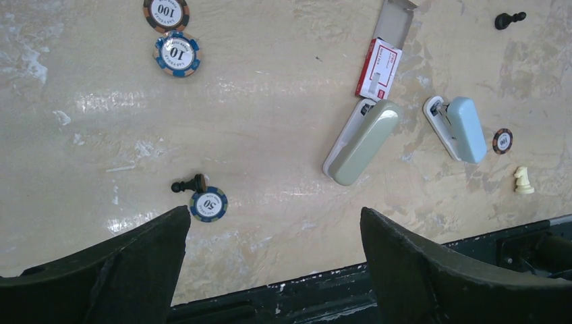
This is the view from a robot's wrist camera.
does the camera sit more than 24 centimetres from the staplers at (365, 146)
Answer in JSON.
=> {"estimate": true}
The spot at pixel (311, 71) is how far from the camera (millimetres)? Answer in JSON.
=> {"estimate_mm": 325}
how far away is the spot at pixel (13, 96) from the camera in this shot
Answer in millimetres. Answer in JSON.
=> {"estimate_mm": 245}
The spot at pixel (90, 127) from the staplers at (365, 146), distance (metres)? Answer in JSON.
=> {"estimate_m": 0.271}
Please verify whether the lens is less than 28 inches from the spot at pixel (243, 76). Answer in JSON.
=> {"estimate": true}
